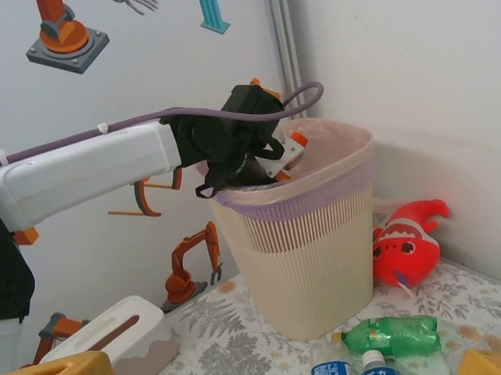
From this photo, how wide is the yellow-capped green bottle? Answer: ~2 inches
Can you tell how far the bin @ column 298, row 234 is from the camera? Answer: ~20 inches
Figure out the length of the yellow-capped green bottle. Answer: ~6 inches
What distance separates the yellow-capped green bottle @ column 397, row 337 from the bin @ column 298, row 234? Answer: ~8 inches
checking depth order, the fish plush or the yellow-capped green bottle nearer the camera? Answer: The yellow-capped green bottle
